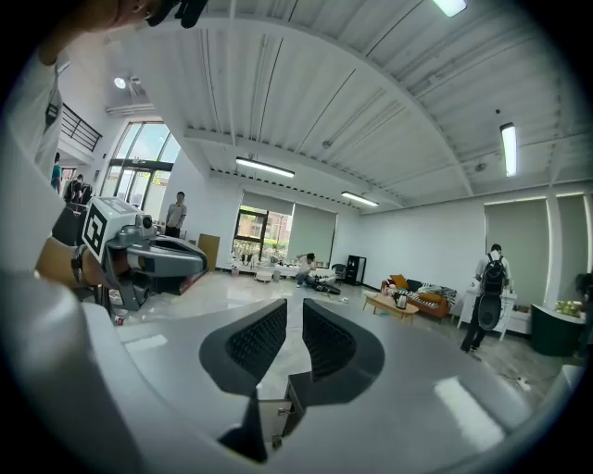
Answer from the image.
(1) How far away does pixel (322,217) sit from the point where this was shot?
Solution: Somewhere near 502.1 centimetres.
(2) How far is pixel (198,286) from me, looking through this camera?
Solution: It's 246.0 centimetres away.
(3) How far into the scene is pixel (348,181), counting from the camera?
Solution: Roughly 286.4 centimetres.
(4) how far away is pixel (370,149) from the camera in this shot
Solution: Pixel (370,149) sits about 197.5 centimetres away.
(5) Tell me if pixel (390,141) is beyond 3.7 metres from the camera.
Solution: no
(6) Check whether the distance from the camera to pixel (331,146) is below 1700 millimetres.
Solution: no
